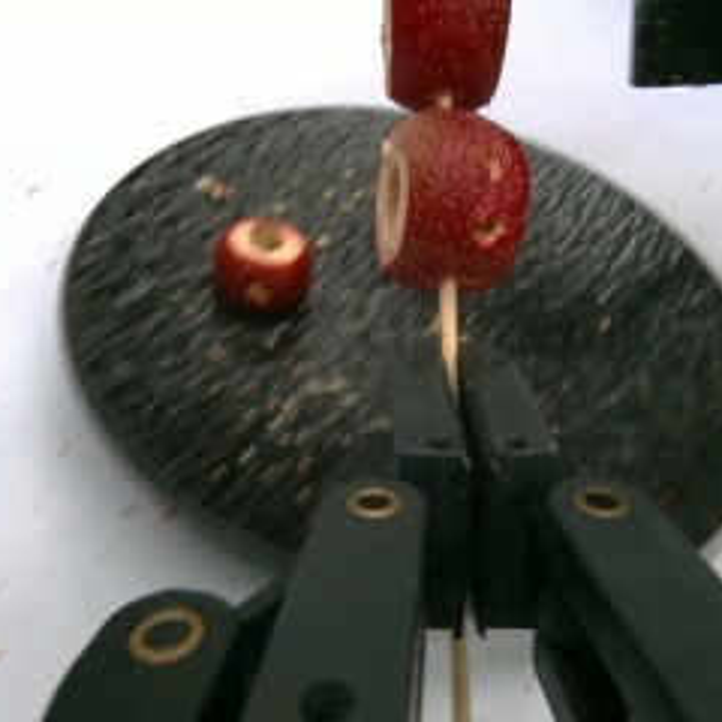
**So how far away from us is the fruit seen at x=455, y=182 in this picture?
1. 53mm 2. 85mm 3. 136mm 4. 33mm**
2

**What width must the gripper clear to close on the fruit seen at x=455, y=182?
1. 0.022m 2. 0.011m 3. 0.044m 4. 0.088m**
1

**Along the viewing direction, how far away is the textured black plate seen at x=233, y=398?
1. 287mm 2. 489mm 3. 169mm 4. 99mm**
3

